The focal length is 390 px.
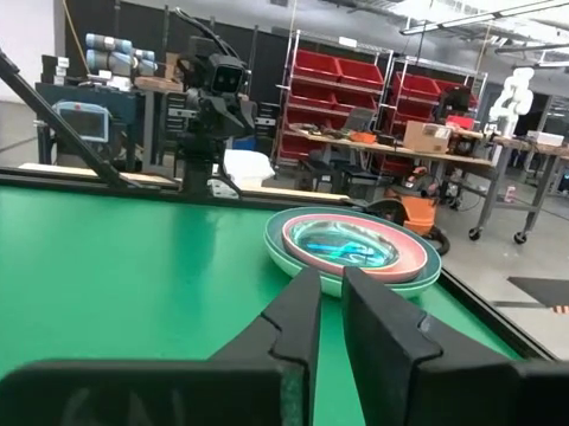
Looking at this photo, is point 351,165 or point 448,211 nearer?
point 351,165

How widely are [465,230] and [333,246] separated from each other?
149.26 inches

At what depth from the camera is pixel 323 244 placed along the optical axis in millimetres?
541

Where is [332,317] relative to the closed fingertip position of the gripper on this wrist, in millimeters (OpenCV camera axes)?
(42, 99, 324)

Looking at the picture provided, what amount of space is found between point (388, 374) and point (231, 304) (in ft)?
1.224

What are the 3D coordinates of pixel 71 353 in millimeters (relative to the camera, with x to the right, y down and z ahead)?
(-176, 116, 318)

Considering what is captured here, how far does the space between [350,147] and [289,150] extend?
846 mm

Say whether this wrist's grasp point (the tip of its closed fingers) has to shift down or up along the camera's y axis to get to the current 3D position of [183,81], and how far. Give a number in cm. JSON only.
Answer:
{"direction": "up", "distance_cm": 23.4}

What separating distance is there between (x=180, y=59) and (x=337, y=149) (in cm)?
308.2

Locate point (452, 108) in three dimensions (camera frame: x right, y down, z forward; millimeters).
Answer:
(1891, -1180, 4304)

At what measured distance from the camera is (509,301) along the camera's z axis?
8.192ft

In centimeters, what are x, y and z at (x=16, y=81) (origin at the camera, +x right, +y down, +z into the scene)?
(-40.1, -19.8, 57.9)

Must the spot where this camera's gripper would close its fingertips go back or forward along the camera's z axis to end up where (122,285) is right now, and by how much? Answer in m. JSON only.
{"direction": "forward", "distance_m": 0.318}

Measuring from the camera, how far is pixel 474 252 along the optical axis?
331.8 cm

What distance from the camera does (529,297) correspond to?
260.3 cm

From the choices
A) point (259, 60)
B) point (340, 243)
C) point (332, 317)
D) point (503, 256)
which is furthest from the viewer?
point (259, 60)

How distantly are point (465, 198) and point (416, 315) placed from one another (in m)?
5.068

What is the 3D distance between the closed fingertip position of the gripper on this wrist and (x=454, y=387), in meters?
0.063

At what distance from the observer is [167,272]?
18.56 inches

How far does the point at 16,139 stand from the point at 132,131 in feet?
5.722

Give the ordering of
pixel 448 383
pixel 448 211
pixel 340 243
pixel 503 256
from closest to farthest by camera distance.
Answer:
pixel 448 383
pixel 340 243
pixel 503 256
pixel 448 211

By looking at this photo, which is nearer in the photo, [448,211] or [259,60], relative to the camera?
[259,60]

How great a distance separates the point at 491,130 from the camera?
11.641 ft

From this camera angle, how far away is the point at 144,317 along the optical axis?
379 millimetres

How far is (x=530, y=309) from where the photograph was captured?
2.434 m

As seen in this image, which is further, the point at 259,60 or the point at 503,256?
the point at 259,60

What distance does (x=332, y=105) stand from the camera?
3.960 m
